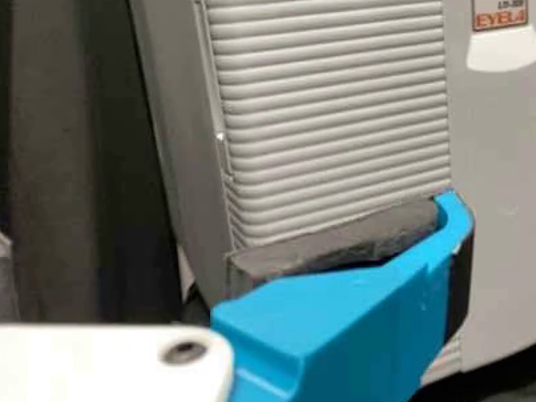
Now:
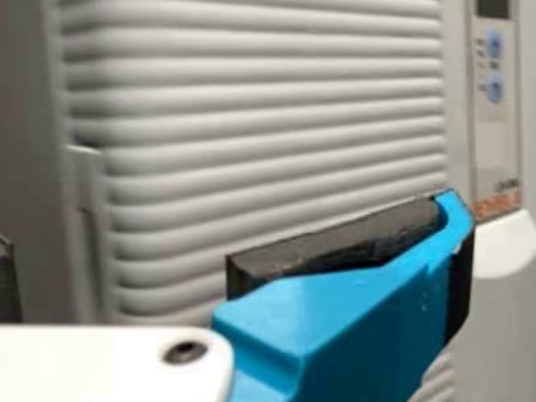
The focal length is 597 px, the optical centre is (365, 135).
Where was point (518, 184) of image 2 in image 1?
[522, 3]
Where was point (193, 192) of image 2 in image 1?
out of view
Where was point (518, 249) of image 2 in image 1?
[519, 55]
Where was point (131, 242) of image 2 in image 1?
[216, 15]
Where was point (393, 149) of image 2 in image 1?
out of view
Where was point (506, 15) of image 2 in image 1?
out of view
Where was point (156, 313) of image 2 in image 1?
[232, 56]
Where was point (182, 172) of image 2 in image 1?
out of view
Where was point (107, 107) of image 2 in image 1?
out of view
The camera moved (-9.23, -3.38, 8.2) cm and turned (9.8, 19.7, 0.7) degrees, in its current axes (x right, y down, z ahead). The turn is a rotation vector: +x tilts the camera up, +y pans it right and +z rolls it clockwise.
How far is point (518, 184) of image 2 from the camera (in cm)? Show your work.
Match in image 1: (522, 3)
Lens distortion: small
Without the rotation = (522, 3) rotated by (-9.8, -19.7, -0.7) degrees = (311, 110)
Parallax in x = 311 - 518 = -207 px
Pixels from centre = 311 - 365 = -54 px
Depth = (focal length * move right - pixels from centre * move ahead) / parallax = (597 * (-9.23) - (-54) * 8.2) / (-207) = (-5510.31 - (-442.8)) / (-207) = -5067.51 / (-207) = 24.5 cm
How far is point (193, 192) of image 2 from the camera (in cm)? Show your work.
Match in image 1: out of view, so can't triangulate
Depth by eye ≈ 14.8 cm
